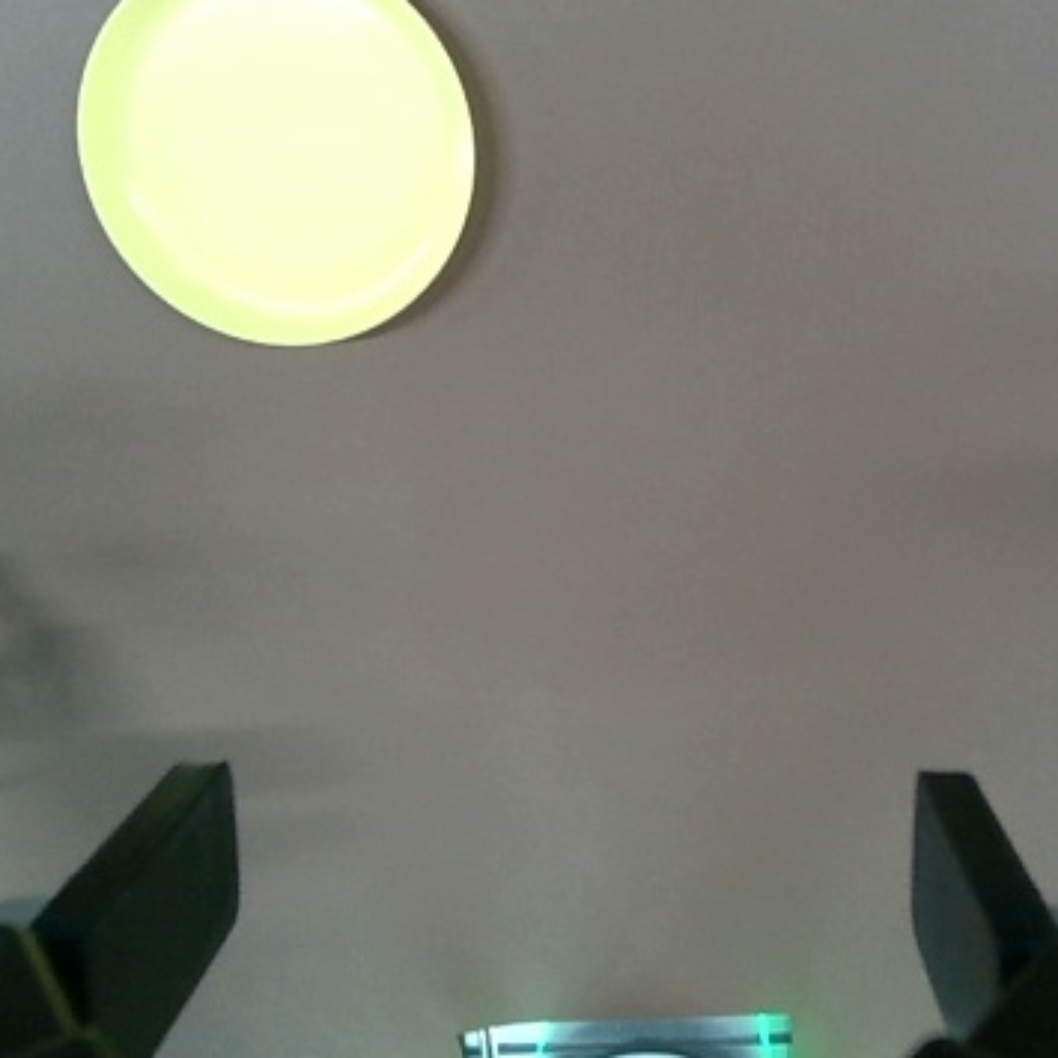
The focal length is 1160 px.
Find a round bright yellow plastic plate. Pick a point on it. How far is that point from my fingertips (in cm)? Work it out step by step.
Where the fingertips would meet: at (587, 800), depth ≈ 16.4 cm
Round bright yellow plastic plate: at (275, 108), depth ≈ 53.6 cm
Forward = object depth − fingertip depth = 53.6 − 16.4 = 37.2 cm
Right of the fingertips ≈ -17.0 cm
Down from the fingertips ≈ -18.6 cm
Straight-line distance = √(forward² + right² + down²) = √(37.2² + (-17.0)² + (-18.6)²) = 44.9 cm
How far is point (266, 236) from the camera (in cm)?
55.2
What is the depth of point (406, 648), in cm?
61.7
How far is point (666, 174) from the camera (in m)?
0.55
